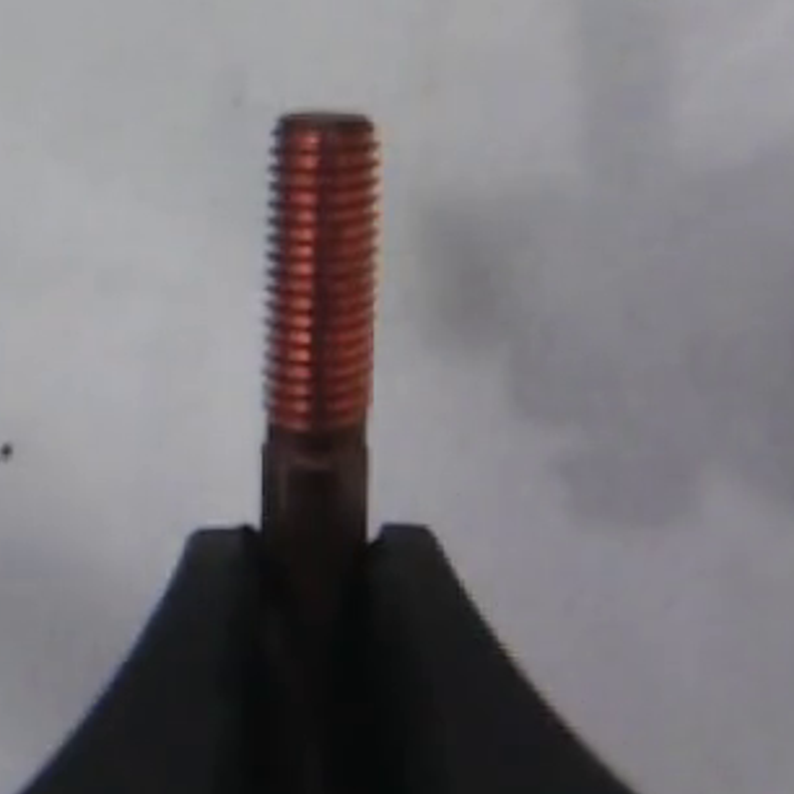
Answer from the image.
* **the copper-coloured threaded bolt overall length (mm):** 26
